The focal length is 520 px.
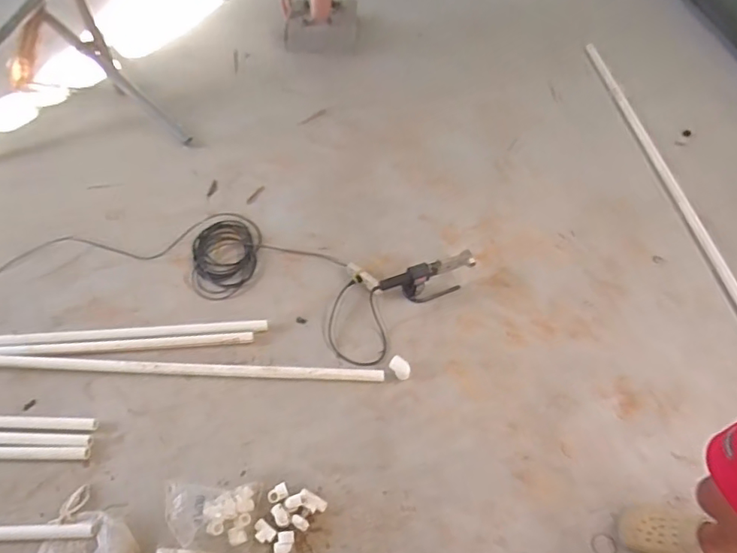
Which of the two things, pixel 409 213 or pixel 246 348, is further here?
pixel 409 213

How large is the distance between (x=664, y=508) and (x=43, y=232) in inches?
83.98

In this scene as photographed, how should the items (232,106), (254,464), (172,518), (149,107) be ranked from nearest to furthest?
(172,518), (254,464), (149,107), (232,106)

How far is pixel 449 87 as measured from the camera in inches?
103.01

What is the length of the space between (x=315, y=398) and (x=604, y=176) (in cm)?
155.8

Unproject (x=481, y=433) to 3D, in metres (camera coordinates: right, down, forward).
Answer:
(0.318, 0.441, 1.492)

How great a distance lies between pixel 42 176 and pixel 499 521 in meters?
2.11

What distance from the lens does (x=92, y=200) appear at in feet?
6.44

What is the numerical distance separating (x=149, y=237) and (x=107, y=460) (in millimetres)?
766

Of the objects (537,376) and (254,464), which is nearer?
(254,464)

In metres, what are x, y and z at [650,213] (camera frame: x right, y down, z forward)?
(1.079, -0.243, 2.065)

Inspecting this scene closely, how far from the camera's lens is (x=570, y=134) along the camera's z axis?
2374mm

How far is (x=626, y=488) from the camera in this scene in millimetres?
1401

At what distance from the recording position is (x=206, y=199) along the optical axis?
193.7cm

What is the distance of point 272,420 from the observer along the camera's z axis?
1.45 meters

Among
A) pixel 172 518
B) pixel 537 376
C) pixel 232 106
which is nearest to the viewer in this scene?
pixel 172 518

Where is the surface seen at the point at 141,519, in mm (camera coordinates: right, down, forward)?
(-574, 614, 1300)

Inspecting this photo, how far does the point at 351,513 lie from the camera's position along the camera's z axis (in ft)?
4.38

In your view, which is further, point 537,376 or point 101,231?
point 101,231

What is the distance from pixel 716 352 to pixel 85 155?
2.44 m

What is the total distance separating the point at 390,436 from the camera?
1.46 m

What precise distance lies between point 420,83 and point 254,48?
825 millimetres

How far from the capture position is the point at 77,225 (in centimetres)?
188.7
